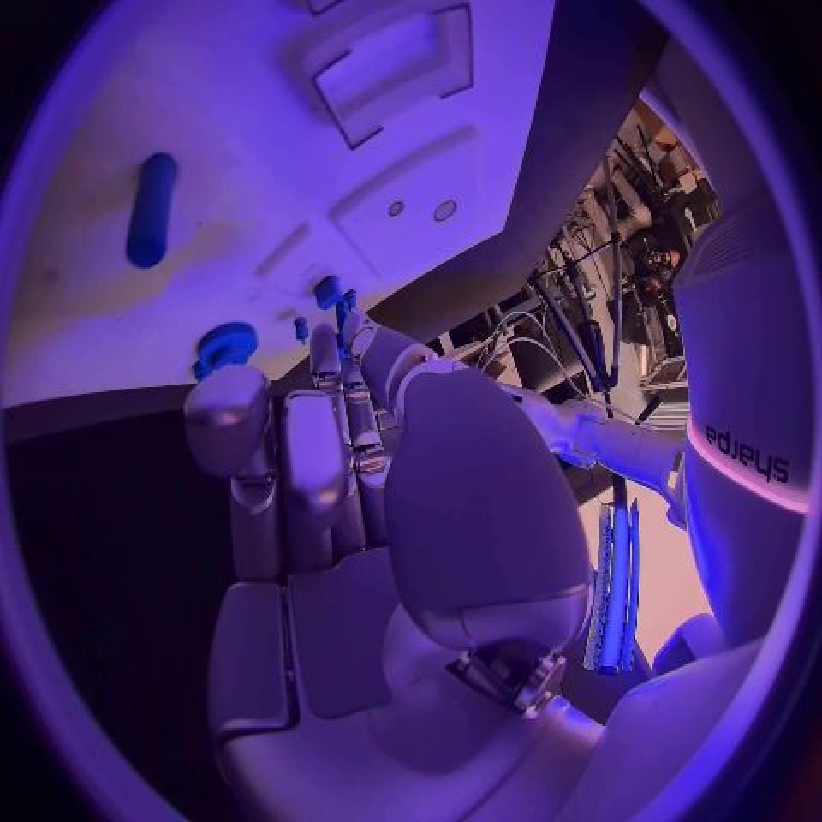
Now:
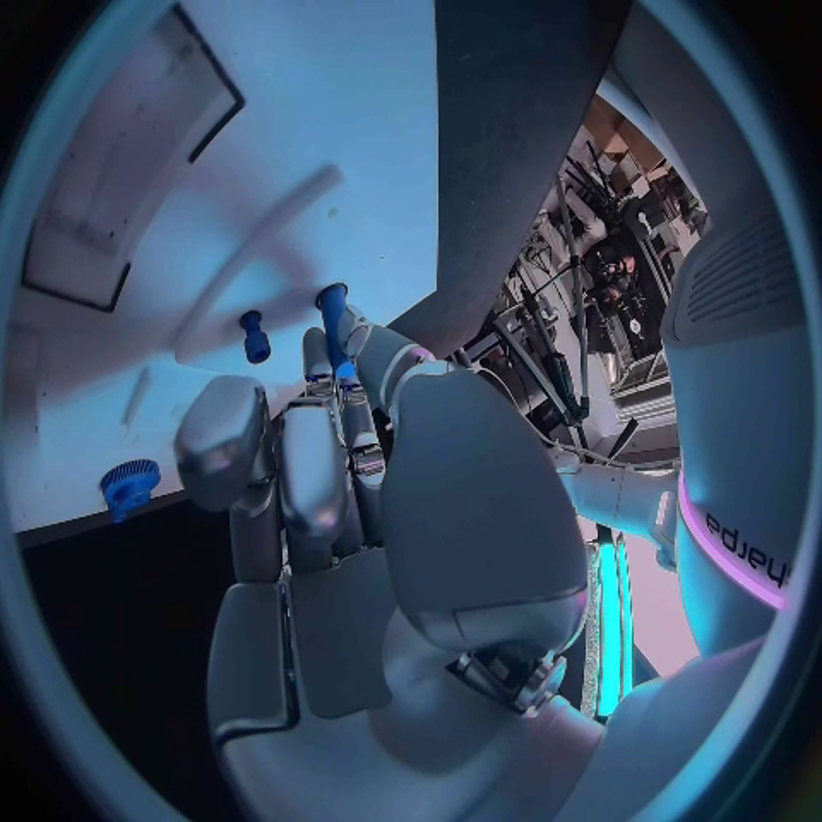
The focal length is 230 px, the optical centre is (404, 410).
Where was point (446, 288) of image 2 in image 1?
[509, 232]
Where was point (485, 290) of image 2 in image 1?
[535, 245]
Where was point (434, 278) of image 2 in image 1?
[504, 218]
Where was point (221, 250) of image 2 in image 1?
[396, 151]
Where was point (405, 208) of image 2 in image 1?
[499, 161]
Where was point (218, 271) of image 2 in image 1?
[388, 164]
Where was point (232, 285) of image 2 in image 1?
[393, 177]
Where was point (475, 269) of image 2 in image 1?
[532, 222]
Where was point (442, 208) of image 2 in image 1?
[520, 167]
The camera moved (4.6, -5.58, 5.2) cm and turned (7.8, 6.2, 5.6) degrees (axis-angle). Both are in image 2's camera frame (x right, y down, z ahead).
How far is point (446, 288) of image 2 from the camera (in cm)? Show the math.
In image 1: (509, 232)
Lens distortion: too large to triangulate
Estimated depth ≈ 24.7 cm
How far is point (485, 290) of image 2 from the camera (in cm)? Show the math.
In image 1: (535, 245)
Lens distortion: too large to triangulate
Estimated depth ≈ 32.5 cm
